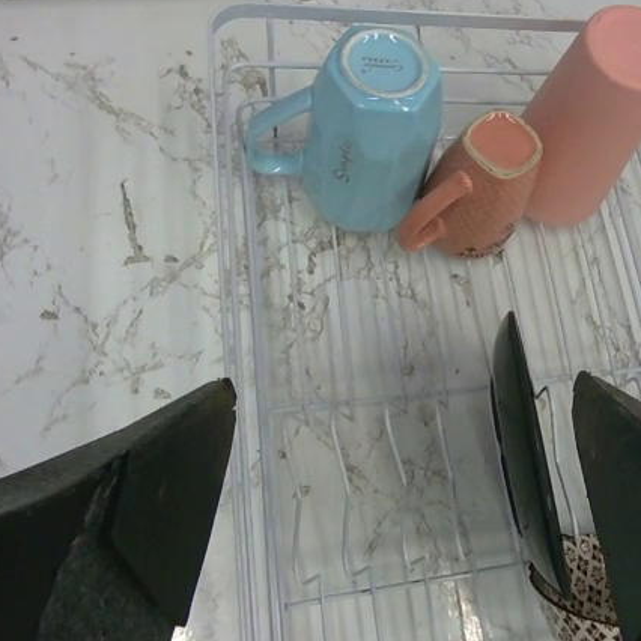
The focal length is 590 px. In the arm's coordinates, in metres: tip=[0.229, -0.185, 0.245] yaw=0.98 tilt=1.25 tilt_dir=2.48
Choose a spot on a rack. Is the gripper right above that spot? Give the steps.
Rack: pixel (381, 562)
Where the gripper would land: (325, 483)
Offset right in the image ≈ 0.036 m
Offset up in the image ≈ -0.046 m
Image right, in the arm's axes = (cos(yaw), sin(yaw)) = (cos(0.98), sin(0.98)) = (0.557, 0.830)
Image up, in the arm's axes = (-sin(yaw), cos(yaw)) = (-0.830, 0.557)
Move = offset right × image right + offset up × image up = 0.036 × (0.557, 0.830) + (-0.046) × (-0.830, 0.557) = (0.058, 0.004) m
New position = tip + move = (0.229, -0.185) + (0.058, 0.004) = (0.287, -0.181) m
Distance to move = √(0.058² + 0.004²) = 0.058 m
Lined up (within 0.02 m)? 0.058 ≥ 0.02, so no
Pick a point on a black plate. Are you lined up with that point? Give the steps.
Black plate: pixel (512, 388)
Where the gripper would land: (325, 483)
Offset right in the image ≈ 0.071 m
Offset up in the image ≈ 0.030 m
Image right, in the arm's axes = (cos(yaw), sin(yaw)) = (cos(0.98), sin(0.98)) = (0.557, 0.830)
Image up, in the arm's axes = (-sin(yaw), cos(yaw)) = (-0.830, 0.557)
Move = offset right × image right + offset up × image up = 0.071 × (0.557, 0.830) + 0.030 × (-0.830, 0.557) = (0.015, 0.076) m
New position = tip + move = (0.229, -0.185) + (0.015, 0.076) = (0.244, -0.109) m
Distance to move = √(0.015² + 0.076²) = 0.077 m
Lined up (within 0.02 m)? 0.077 ≥ 0.02, so no
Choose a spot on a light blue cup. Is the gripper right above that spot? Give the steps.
Light blue cup: pixel (375, 103)
Where the gripper would land: (325, 483)
Offset right in the image ≈ 0.006 m
Offset up in the image ≈ 0.175 m
Image right, in the arm's axes = (cos(yaw), sin(yaw)) = (cos(0.98), sin(0.98)) = (0.557, 0.830)
Image up, in the arm's axes = (-sin(yaw), cos(yaw)) = (-0.830, 0.557)
Move = offset right × image right + offset up × image up = 0.006 × (0.557, 0.830) + 0.175 × (-0.830, 0.557) = (-0.142, 0.102) m
New position = tip + move = (0.229, -0.185) + (-0.142, 0.102) = (0.087, -0.083) m
Distance to move = √((-0.142)² + 0.102²) = 0.175 m
Lined up (within 0.02 m)? 0.175 ≥ 0.02, so no
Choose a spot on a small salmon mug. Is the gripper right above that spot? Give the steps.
Small salmon mug: pixel (479, 188)
Where the gripper would land: (325, 483)
Offset right in the image ≈ 0.073 m
Offset up in the image ≈ 0.156 m
Image right, in the arm's axes = (cos(yaw), sin(yaw)) = (cos(0.98), sin(0.98)) = (0.557, 0.830)
Image up, in the arm's axes = (-sin(yaw), cos(yaw)) = (-0.830, 0.557)
Move = offset right × image right + offset up × image up = 0.073 × (0.557, 0.830) + 0.156 × (-0.830, 0.557) = (-0.089, 0.147) m
New position = tip + move = (0.229, -0.185) + (-0.089, 0.147) = (0.140, -0.038) m
Distance to move = √((-0.089)² + 0.147²) = 0.172 m
Lined up (within 0.02 m)? 0.172 ≥ 0.02, so no
